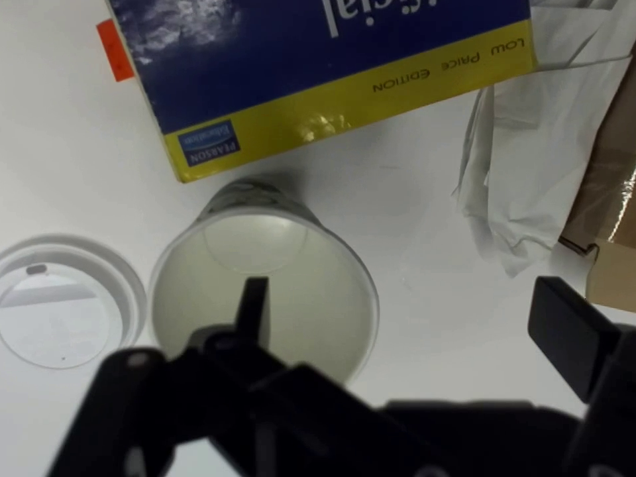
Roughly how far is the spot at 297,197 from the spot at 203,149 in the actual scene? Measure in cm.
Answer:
7.5
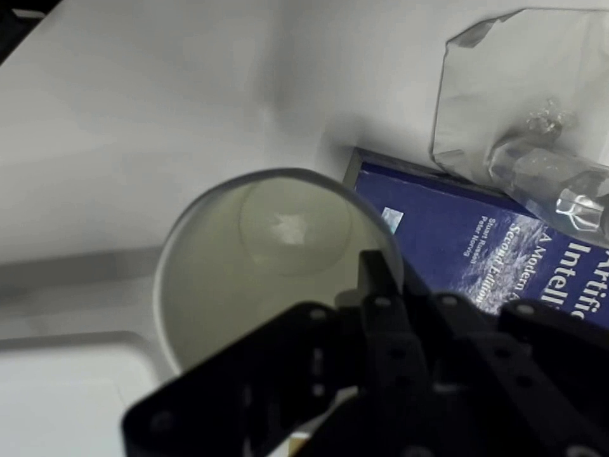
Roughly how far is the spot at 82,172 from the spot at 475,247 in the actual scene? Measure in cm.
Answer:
30.0
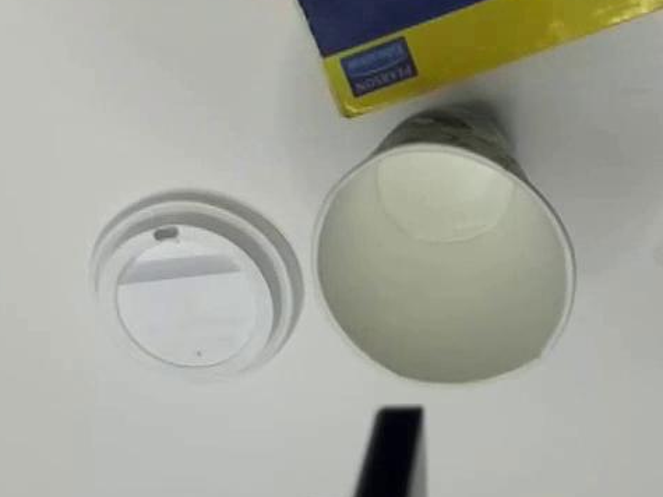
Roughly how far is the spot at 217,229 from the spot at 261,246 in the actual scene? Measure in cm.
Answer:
2.1
